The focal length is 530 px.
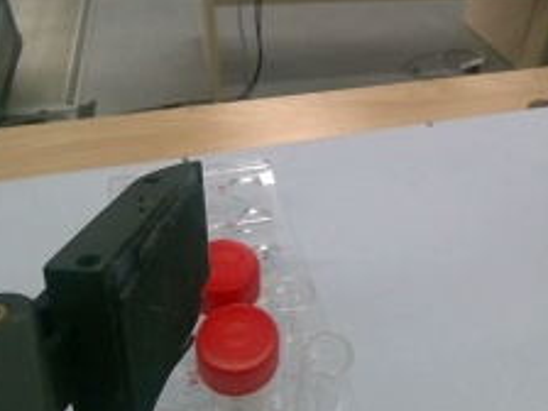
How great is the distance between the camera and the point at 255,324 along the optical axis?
0.138 meters

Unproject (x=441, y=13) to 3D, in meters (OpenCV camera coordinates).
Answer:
(0.754, -0.865, 2.277)

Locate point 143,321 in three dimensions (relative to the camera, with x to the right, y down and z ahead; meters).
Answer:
(-0.017, 0.016, 0.076)

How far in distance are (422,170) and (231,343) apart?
283mm

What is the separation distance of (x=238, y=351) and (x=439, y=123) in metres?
0.346

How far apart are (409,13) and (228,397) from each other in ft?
7.837

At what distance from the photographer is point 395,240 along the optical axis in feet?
1.083

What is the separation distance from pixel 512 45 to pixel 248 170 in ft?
6.046

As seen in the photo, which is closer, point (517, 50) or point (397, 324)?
point (397, 324)

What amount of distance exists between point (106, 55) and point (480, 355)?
1953 millimetres

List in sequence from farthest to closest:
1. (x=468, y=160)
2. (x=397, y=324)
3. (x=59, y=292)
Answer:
1. (x=468, y=160)
2. (x=397, y=324)
3. (x=59, y=292)

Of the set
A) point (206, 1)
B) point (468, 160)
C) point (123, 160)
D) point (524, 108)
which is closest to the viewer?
point (468, 160)

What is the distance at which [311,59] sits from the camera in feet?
6.279

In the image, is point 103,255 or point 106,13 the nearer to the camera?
point 103,255

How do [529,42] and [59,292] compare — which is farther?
[529,42]

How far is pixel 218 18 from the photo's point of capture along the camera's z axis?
161.0 centimetres

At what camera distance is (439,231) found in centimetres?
33.7

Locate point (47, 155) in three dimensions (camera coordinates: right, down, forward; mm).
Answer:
(-173, -39, 434)

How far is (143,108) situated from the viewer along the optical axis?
1707 mm

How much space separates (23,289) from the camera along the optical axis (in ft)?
1.020

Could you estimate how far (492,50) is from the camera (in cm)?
198.8

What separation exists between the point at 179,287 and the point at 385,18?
2330 millimetres

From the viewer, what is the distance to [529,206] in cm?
35.3
